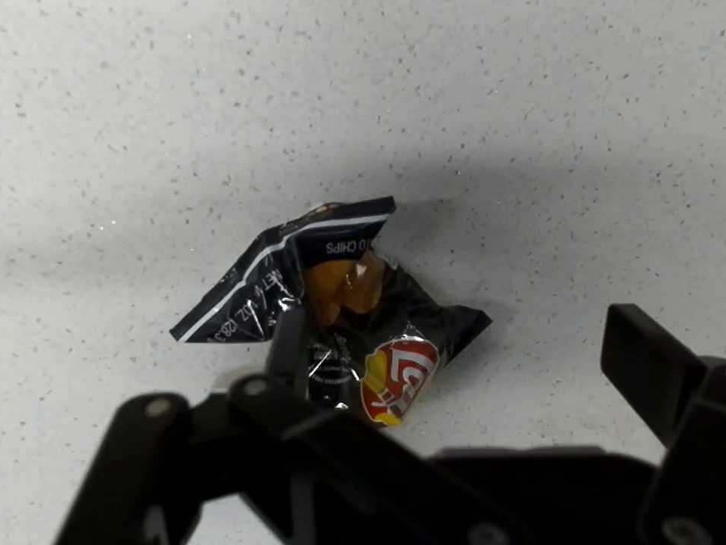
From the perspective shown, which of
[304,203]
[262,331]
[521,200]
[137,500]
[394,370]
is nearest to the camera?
[137,500]

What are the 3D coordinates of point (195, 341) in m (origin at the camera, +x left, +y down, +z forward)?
(0.080, 0.032, 0.261)

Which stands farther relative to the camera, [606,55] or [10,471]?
[10,471]

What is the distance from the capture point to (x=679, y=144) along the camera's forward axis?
0.325 meters

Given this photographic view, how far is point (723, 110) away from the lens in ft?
1.056

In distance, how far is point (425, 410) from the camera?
36.4cm

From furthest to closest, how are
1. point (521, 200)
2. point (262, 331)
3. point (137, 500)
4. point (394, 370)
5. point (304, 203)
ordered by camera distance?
point (521, 200) > point (304, 203) > point (394, 370) > point (262, 331) > point (137, 500)

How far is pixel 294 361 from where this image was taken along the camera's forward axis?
0.430 feet

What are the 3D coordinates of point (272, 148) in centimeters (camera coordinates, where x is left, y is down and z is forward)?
(4.7, -6.4, 28.5)

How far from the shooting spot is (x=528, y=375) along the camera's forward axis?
0.368 m

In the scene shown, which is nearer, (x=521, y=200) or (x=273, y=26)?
(x=273, y=26)

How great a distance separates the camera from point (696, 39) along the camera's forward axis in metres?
0.303

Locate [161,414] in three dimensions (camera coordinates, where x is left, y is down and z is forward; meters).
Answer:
(0.038, 0.027, 0.104)

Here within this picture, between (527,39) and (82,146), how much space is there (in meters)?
0.232

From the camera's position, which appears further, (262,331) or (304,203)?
(304,203)

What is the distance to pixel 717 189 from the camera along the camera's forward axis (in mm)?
340

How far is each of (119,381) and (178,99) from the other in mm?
164

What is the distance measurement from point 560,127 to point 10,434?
1.185 feet

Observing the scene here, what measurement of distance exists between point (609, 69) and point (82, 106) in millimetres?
273

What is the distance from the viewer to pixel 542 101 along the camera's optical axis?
0.301 meters

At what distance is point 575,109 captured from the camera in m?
0.306

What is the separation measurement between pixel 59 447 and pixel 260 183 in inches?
7.94

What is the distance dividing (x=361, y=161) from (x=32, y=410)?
23.6 centimetres
